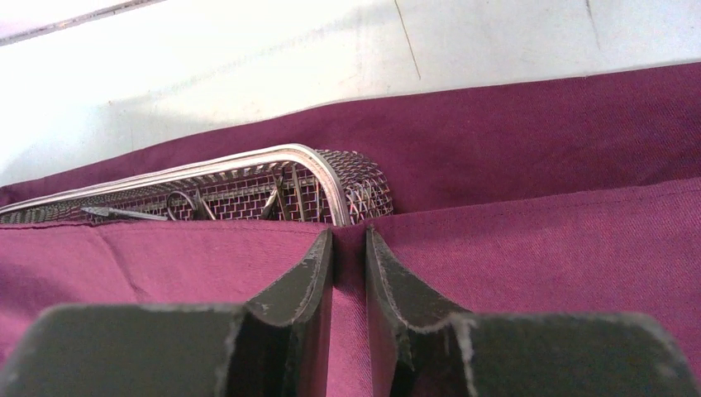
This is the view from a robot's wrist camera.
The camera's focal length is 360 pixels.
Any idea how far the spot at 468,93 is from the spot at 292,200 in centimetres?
about 12.2 centimeters
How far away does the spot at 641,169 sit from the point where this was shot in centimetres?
about 14.8 centimeters
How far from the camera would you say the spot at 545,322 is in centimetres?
about 3.3 centimeters
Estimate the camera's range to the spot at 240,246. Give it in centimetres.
about 19.1 centimeters
